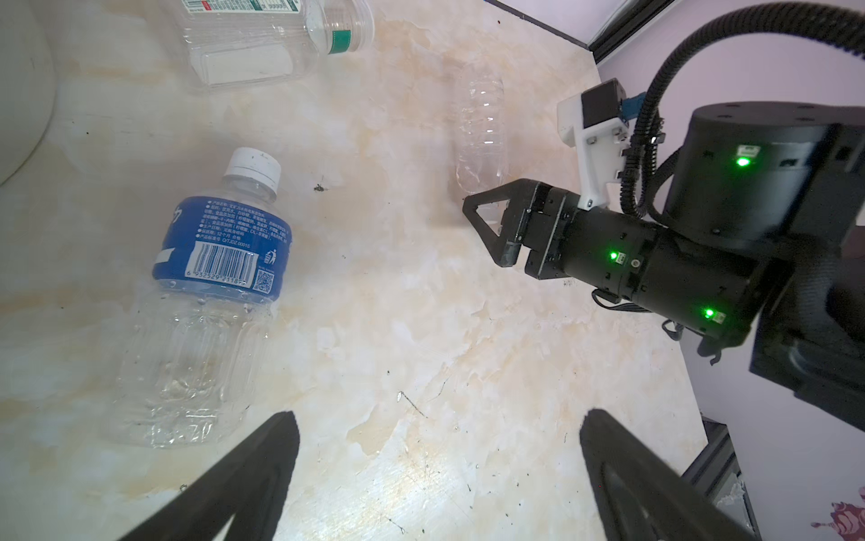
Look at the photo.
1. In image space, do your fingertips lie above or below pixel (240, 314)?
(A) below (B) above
A
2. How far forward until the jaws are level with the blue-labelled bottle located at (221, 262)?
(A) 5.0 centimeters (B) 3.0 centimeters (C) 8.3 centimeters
C
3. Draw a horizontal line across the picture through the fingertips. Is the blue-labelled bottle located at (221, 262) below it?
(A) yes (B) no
B
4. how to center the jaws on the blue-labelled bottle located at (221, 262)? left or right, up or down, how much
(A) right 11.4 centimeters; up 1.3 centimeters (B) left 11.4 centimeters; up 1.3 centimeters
B
